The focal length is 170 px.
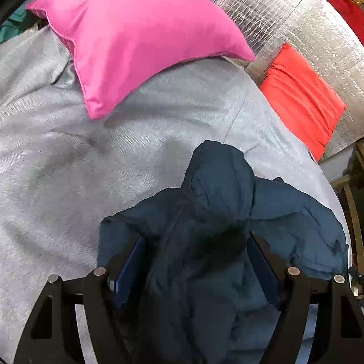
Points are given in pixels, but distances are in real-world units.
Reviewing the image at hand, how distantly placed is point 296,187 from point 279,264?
0.326 meters

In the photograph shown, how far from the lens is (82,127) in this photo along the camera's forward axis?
16.6 centimetres

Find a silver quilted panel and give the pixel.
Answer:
(321, 36)

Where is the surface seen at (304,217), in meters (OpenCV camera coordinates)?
(0.129, 0.036, 0.145)

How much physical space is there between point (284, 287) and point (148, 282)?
7.7 cm

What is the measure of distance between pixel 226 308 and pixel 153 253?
0.062 metres

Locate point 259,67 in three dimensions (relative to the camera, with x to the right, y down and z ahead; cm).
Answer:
(32.0, -50.0, 56.5)

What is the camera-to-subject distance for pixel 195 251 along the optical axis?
10.5cm

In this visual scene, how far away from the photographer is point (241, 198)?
130 mm

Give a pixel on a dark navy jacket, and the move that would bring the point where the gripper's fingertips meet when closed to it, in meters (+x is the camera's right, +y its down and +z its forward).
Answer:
(223, 196), offset (0.021, -0.032, -0.005)

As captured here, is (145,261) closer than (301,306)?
No

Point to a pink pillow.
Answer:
[145,42]

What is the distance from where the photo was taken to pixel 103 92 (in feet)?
0.509

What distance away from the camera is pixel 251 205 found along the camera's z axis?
0.135 m

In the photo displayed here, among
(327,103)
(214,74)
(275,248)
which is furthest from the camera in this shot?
(327,103)

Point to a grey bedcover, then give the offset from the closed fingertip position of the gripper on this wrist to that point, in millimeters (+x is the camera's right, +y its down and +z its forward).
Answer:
(55, 168), offset (-137, -58, 10)

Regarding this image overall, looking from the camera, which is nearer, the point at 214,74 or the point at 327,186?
the point at 214,74

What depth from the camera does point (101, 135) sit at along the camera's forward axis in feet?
0.568

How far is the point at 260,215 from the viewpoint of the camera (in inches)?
5.46

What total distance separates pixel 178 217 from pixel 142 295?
5.8 cm

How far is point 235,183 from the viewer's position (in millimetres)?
130

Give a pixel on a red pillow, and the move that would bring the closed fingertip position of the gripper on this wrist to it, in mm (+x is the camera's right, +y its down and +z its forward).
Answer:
(302, 95), offset (428, -376, 338)
